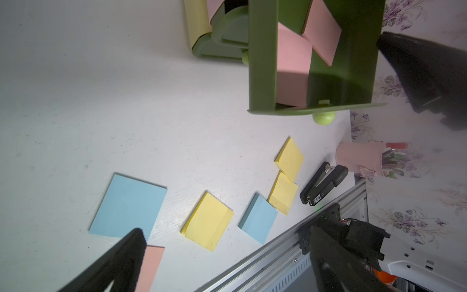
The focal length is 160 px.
If a rail moved the gripper sideways until it reached the pink sticky note at (x=323, y=31), would it carry the gripper right or left in the camera image?
Answer:
right
Which of the blue note at (x=132, y=203) or the pink sticky note at (x=323, y=31) leaves more empty space between itself and the top of the image?
Answer:
the blue note
Gripper's trailing side when heading for the pink sticky note at (x=323, y=31), camera view: left or right?
Answer:
left
